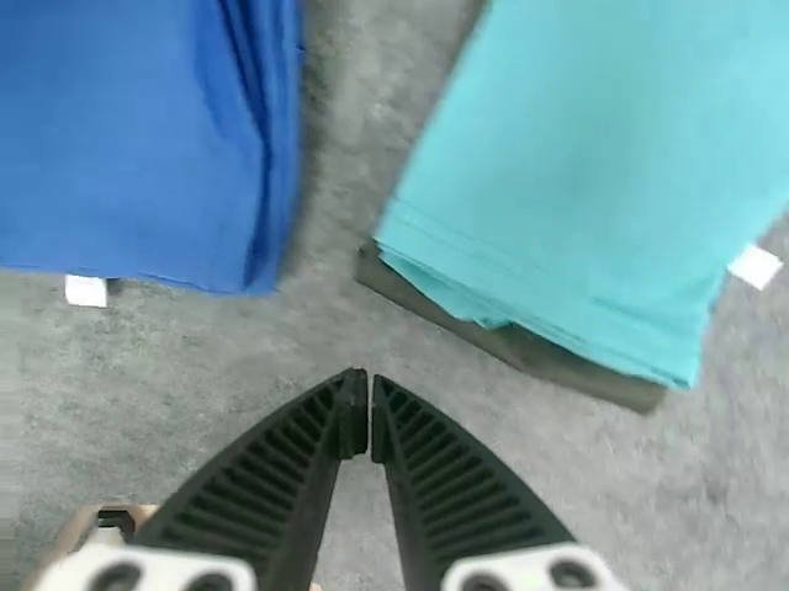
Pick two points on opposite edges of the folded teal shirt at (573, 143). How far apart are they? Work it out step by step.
Physical size ≈ 13.6 cm
Edges: (450, 81), (758, 237)
Size in the image = √((758 − 450)² + (237 − 81)²) = 345 px
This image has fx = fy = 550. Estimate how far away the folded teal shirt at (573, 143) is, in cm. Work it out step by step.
Distance = focal length × physical size ÷ size in the image = 550 × 13.6 ÷ 345 = 21.7 cm
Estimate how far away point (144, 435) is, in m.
0.256
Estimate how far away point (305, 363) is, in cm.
26.5
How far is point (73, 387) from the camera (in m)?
0.249
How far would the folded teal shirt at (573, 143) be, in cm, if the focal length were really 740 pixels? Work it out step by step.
Distance = focal length × physical size ÷ size in the image = 740 × 13.6 ÷ 345 = 29.2 cm
